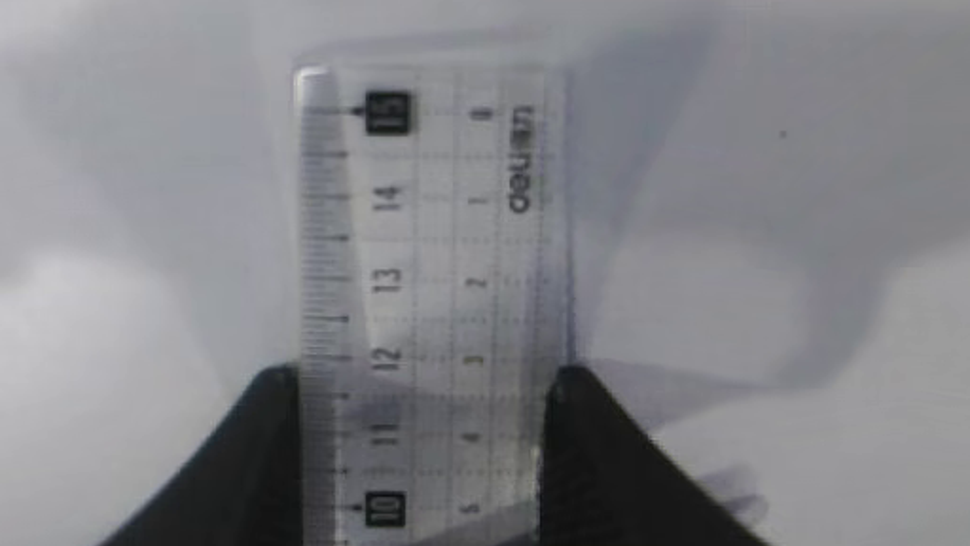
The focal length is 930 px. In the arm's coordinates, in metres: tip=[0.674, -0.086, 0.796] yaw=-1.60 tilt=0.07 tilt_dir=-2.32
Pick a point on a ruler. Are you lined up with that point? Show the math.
Ruler: at (432, 198)
Going straight down, the gripper lands at: (417, 396)
Offset right in the picture ≈ 0.001 m
Offset up in the picture ≈ 0.027 m
Picture right, in the arm's axes = (cos(yaw), sin(yaw)) = (cos(-1.60), sin(-1.60)) = (-0.029, -1.000)
Picture up, in the arm's axes = (-sin(yaw), cos(yaw)) = (1.000, -0.029)
Move = offset right × picture right + offset up × picture up = 0.001 × (-0.029, -1.000) + 0.027 × (1.000, -0.029) = (0.027, -0.002) m
New position = tip + move = (0.674, -0.086) + (0.027, -0.002) = (0.701, -0.088) m
Distance to move = √(0.027² + (-0.002)²) = 0.027 m
Lined up (within 0.02 m)? 0.027 ≥ 0.02, so no
